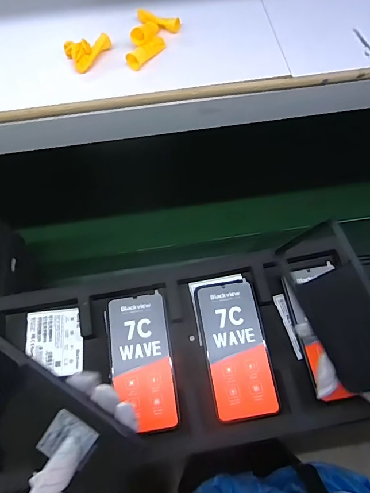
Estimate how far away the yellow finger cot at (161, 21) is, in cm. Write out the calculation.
Edge pixels: (137, 16), (180, 27)
Physical size ≈ 5.8 cm
Size in pixels = √((180 − 137)² + (27 − 16)²) = 44 px
Focal length ≈ 370 px
Distance from the camera = focal length × physical size / size in pixels = 370 × 5.8 / 44 = 48.8 cm
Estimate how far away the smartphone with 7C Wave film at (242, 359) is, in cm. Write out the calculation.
Edge pixels: (222, 283), (251, 418)
Physical size ≈ 17.0 cm
Size in pixels = √((251 − 222)² + (418 − 283)²) = 138 px
Distance from the camera = focal length × physical size / size in pixels = 370 × 17.0 / 138 = 45.6 cm
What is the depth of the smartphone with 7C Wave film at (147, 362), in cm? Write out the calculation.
Edge pixels: (131, 297), (150, 432)
Physical size ≈ 16.7 cm
Size in pixels = √((150 − 131)² + (432 − 297)²) = 136 px
Distance from the camera = focal length × physical size / size in pixels = 370 × 16.7 / 136 = 45.4 cm
